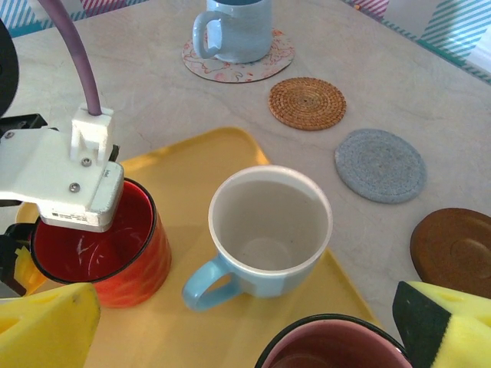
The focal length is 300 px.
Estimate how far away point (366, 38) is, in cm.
51.6
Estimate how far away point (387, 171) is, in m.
0.346
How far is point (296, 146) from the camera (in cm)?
37.6
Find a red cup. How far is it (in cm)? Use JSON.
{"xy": [125, 276], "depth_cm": 20.6}
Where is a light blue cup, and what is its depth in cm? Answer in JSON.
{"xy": [239, 24], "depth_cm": 42.0}
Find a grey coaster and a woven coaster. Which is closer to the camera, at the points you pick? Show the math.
Grey coaster: pixel (379, 165), depth: about 35.1 cm
Woven coaster: pixel (305, 103), depth: about 41.4 cm
Comparison: 35.1 < 41.4
Answer: grey coaster
